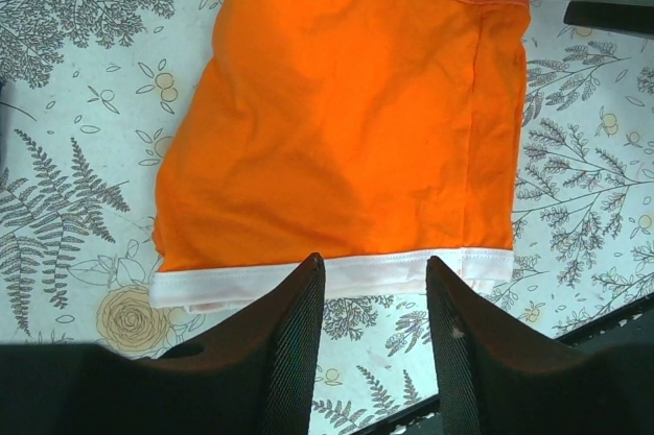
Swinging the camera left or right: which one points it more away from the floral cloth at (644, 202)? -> left
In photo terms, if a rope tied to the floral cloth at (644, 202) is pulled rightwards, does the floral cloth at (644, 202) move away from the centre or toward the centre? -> away from the centre
